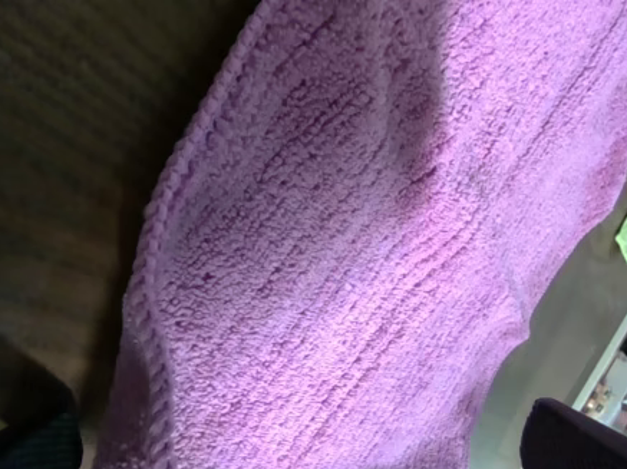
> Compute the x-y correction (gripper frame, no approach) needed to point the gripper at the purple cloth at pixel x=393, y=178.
Right by 3.1 cm, up by 3.4 cm.
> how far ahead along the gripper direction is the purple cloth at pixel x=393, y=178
6.0 cm.
